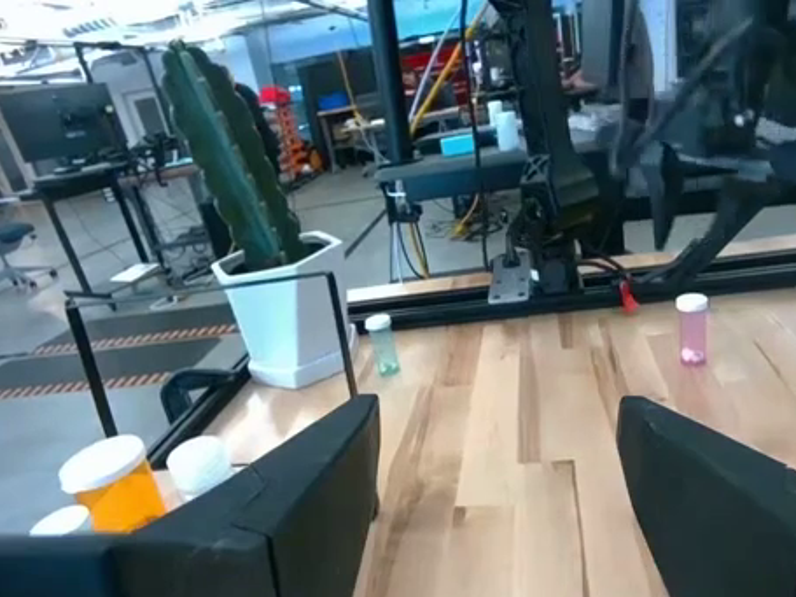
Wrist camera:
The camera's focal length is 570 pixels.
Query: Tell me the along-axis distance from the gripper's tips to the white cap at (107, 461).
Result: 18.3 centimeters
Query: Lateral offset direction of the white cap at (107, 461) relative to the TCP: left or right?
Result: left
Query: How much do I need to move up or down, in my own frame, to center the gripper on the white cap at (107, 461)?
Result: down: 13.4 centimeters
